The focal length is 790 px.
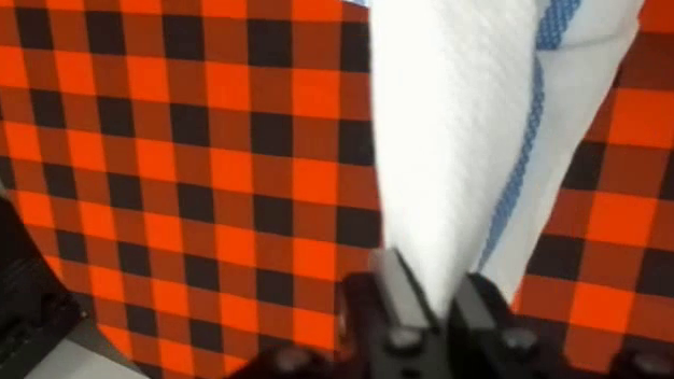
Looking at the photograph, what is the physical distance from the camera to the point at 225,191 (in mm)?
734

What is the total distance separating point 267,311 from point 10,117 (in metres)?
0.330

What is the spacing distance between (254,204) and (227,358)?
200mm

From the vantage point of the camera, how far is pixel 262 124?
2.255 ft

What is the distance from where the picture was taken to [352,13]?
616mm

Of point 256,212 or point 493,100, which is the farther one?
point 256,212

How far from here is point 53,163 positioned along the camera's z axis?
79.6 centimetres

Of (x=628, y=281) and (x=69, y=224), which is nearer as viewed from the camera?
(x=628, y=281)

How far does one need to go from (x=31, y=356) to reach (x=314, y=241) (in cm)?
116.7

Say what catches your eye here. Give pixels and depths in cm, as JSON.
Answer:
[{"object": "towel", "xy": [459, 65], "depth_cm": 16.6}, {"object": "checked cloth", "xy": [179, 76], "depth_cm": 69.6}]

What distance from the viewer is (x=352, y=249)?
0.713 m

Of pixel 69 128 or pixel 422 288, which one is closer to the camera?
pixel 422 288

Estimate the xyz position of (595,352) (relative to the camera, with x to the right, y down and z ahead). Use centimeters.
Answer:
(21.2, 13.5, 67.0)

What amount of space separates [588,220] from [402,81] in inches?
19.23

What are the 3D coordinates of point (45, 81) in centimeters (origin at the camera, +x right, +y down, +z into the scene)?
(-28.4, -10.6, 75.2)

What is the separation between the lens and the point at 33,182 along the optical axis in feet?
2.685

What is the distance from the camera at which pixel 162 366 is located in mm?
878

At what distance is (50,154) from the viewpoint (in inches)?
31.15
